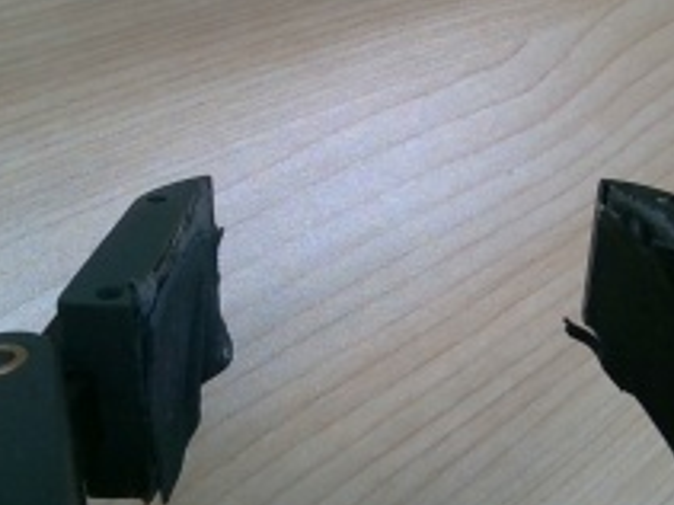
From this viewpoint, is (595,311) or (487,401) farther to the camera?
(487,401)

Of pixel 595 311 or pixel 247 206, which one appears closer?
pixel 595 311

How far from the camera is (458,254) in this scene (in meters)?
0.158

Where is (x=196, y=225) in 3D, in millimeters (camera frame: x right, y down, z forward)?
(-18, -4, 90)

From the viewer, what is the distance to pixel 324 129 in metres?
0.158

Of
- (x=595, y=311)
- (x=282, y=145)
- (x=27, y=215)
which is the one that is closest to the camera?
(x=595, y=311)

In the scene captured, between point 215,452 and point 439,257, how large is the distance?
64 millimetres

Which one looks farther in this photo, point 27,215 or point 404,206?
point 404,206

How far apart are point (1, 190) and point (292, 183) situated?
0.058 meters

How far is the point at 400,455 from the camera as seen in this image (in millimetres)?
139

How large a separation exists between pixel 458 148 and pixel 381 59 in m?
0.029

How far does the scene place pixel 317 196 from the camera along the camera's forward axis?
0.152 meters

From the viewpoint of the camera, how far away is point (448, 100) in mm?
171

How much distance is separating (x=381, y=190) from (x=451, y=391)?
0.153 feet

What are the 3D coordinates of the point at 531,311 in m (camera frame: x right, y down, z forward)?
(0.044, 0.013, 0.159)

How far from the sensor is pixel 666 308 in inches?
3.33

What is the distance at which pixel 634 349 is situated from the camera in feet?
0.304

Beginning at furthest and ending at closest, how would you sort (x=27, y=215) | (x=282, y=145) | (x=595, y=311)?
(x=282, y=145) → (x=27, y=215) → (x=595, y=311)

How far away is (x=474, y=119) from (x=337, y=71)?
0.036 meters

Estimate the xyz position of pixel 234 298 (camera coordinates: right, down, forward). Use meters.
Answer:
(-0.020, 0.009, 0.139)

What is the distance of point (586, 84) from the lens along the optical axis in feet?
0.614

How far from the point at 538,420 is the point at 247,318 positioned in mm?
66

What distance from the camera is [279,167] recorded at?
0.497ft
